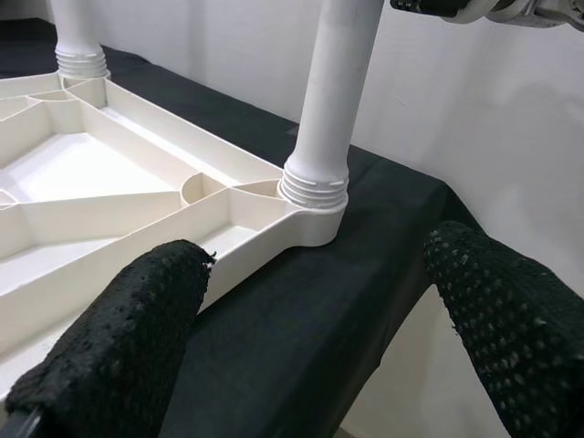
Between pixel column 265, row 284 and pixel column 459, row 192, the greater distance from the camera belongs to pixel column 459, row 192.
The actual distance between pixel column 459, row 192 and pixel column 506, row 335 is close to 0.45 metres.
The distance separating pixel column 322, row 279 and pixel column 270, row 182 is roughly 0.10 metres.
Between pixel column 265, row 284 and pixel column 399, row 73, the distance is 0.34 metres.
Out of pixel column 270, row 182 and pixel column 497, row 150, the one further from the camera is pixel column 497, row 150.
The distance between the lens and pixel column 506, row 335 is 0.07 metres.
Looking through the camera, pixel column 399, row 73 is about 0.48 metres away.
